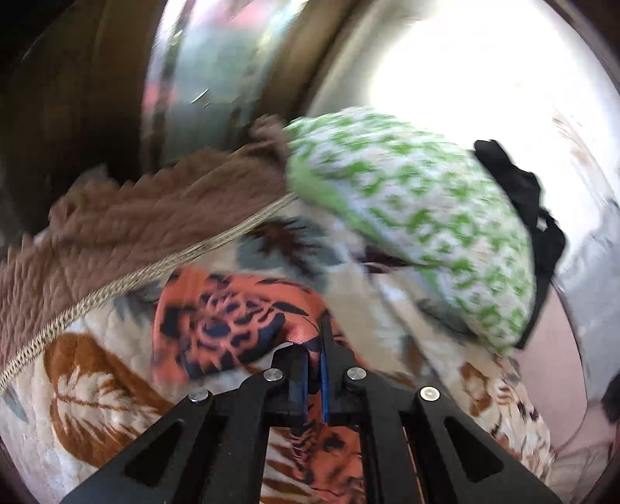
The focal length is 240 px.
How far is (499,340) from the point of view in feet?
0.965

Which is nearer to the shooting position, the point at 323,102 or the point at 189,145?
the point at 189,145

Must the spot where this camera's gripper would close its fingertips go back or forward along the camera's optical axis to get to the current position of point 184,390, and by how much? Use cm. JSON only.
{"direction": "forward", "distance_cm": 2.2}

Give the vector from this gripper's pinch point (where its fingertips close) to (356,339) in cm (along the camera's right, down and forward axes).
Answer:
(5.5, 5.0, 13.1)

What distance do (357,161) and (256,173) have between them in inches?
5.99

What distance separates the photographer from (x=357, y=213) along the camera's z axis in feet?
0.991

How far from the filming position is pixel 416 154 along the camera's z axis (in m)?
0.268

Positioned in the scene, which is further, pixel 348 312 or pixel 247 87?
pixel 247 87

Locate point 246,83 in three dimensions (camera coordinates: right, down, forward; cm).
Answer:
(-18.5, -54.2, 53.3)

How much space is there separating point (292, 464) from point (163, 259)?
0.227 meters

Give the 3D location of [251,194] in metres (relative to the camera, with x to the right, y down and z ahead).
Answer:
(-0.079, -0.097, 0.307)

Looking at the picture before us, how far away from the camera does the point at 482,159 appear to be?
11.82 inches

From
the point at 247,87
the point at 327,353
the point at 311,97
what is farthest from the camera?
the point at 311,97

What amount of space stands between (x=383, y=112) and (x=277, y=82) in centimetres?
47.4

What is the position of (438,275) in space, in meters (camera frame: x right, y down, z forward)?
(0.197, 0.014, 0.324)

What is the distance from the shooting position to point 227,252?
249 mm

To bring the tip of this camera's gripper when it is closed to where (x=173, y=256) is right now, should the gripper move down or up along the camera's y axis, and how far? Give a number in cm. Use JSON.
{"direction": "up", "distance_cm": 4.5}

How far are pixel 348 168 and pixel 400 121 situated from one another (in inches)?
5.86

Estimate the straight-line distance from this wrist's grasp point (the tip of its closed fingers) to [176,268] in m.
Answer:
0.156

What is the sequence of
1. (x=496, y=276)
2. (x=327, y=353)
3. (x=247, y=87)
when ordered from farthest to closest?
(x=247, y=87)
(x=496, y=276)
(x=327, y=353)

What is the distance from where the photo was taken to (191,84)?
1.413ft

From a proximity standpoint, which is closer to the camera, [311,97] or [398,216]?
[398,216]

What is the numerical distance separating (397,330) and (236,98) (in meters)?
0.721

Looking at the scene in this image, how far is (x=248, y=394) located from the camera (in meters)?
0.066

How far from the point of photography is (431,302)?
0.345 metres

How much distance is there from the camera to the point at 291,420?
0.064 metres

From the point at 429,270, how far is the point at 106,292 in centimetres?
41.2
